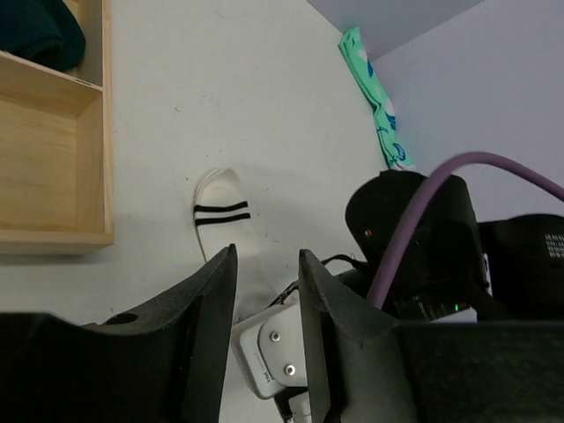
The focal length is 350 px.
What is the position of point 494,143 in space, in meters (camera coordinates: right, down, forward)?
(0.459, -0.151, 0.733)

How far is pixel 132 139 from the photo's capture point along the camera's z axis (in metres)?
0.311

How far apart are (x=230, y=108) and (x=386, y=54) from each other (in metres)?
0.650

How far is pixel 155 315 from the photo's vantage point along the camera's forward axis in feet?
0.250

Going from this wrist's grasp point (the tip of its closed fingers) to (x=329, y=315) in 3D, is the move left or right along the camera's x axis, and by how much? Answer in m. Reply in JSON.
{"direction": "right", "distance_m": 0.017}

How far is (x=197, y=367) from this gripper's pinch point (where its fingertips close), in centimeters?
7.0

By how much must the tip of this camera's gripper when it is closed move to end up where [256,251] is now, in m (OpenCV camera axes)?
(-0.022, 0.026, 0.254)

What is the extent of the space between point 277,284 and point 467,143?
1.968ft

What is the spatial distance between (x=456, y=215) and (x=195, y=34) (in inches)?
14.37

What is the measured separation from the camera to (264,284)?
0.401 meters

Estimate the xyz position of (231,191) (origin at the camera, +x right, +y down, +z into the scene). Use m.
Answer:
(-0.056, -0.025, 0.391)

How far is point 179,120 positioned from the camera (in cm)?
35.8

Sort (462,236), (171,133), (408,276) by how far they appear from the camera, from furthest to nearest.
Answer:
(171,133) > (408,276) > (462,236)

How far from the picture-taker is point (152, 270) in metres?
0.297

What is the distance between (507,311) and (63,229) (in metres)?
0.300

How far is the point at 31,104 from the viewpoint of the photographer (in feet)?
0.814

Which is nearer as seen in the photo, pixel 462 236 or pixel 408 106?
pixel 462 236

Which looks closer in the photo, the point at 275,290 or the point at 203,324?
the point at 203,324

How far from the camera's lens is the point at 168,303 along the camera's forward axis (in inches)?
3.36

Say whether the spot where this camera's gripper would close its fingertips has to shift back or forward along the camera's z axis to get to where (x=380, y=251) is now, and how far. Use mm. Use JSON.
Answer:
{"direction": "forward", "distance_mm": 49}

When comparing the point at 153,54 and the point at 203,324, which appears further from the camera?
the point at 153,54

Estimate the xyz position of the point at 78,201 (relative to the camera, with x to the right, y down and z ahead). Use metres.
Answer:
(-0.151, -0.009, 0.257)

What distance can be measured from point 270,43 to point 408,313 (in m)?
0.457

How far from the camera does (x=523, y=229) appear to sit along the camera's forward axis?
0.221m

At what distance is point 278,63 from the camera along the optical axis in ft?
1.763

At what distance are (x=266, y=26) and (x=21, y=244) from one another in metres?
0.479

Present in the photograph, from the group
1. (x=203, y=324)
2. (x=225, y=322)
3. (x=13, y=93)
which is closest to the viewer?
(x=203, y=324)
